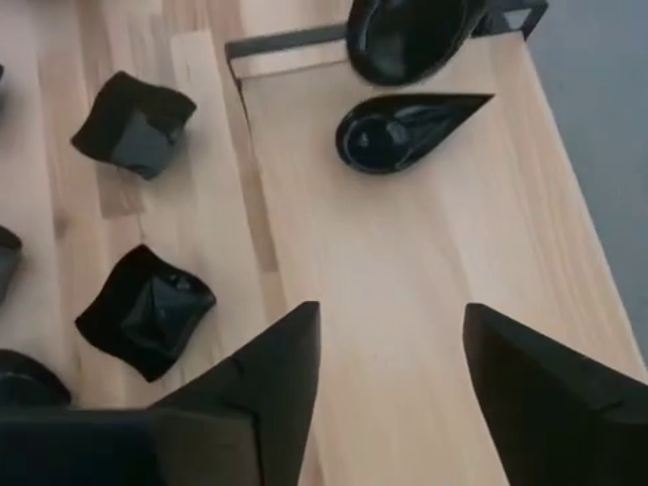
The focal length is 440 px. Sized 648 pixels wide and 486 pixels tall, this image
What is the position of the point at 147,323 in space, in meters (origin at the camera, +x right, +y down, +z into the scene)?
(-0.151, 0.069, 0.388)

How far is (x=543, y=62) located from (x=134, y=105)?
58.66 inches

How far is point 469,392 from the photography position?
24.3 cm

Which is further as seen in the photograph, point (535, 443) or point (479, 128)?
point (479, 128)

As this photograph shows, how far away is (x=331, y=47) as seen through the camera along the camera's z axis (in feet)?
0.96

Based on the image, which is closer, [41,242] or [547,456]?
[547,456]

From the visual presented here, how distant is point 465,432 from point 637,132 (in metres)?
1.60

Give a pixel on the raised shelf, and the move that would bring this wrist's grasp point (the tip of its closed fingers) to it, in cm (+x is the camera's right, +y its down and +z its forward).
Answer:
(432,257), offset (4.8, -1.1, 15.4)

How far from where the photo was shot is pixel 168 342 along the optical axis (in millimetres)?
369

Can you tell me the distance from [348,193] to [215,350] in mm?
207

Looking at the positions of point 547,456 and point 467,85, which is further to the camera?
point 467,85

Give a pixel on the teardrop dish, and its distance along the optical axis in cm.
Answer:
[401,127], 26.2 cm

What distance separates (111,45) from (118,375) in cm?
33.1

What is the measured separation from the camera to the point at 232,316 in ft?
1.32

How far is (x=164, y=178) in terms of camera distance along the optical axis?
0.43m

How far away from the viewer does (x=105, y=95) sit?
41.6 centimetres

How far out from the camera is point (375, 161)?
266 mm

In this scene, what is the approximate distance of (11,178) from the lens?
432 mm

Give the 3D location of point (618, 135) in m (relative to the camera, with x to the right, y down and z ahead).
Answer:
(0.985, -0.359, 1.410)
